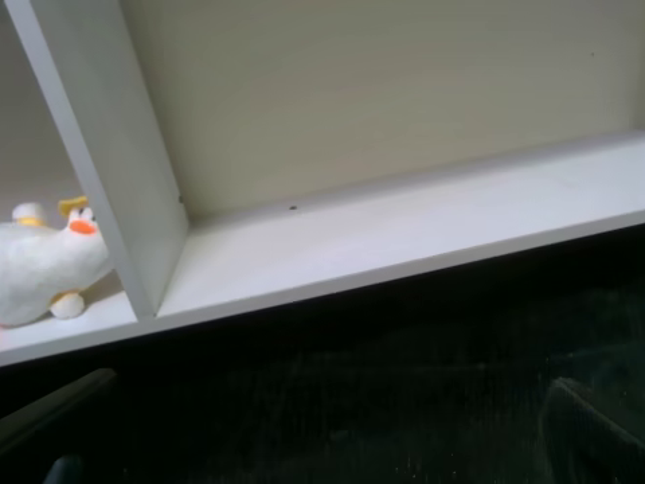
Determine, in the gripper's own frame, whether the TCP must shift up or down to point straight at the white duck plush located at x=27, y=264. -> down
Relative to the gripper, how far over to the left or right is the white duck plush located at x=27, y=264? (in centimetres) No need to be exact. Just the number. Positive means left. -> 22
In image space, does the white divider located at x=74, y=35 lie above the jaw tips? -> Yep
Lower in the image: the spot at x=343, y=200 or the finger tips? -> The finger tips
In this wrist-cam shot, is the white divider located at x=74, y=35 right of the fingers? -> Nope
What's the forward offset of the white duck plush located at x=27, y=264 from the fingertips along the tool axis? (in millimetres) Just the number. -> 188
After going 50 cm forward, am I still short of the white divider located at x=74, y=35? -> Nope
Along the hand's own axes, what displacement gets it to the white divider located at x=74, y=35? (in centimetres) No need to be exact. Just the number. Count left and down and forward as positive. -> [17, -6, 23]
